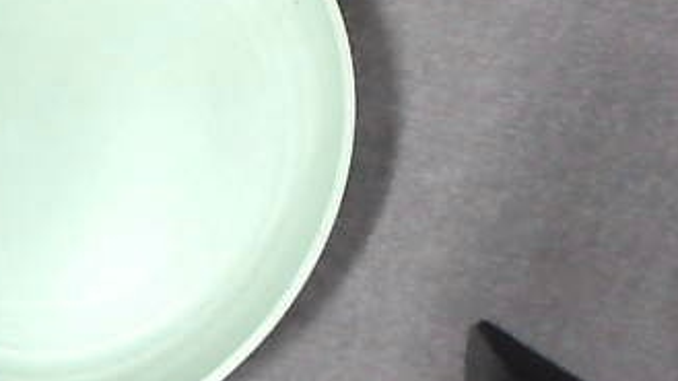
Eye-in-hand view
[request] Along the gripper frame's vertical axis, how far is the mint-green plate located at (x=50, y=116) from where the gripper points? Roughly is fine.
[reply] In the gripper's frame, the vertical correction needed to align with the mint-green plate located at (x=50, y=116) is 4 centimeters down.
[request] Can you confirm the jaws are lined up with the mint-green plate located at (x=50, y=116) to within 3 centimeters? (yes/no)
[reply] No
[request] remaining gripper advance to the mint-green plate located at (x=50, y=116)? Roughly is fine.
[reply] The mint-green plate located at (x=50, y=116) is 19 centimeters ahead.
